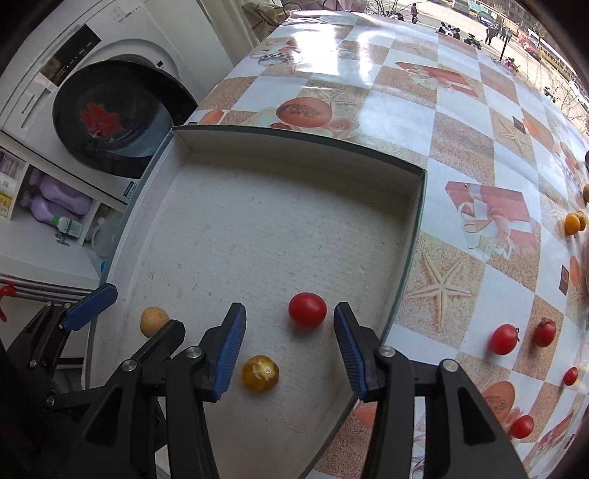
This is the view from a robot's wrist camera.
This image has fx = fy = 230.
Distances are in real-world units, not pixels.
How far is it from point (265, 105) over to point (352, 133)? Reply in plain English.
The actual distance between point (265, 105) and point (352, 133) is close to 9.5 cm.
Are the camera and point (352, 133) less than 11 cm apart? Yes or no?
no
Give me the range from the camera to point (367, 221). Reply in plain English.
The depth at point (367, 221) is 14.0 cm.
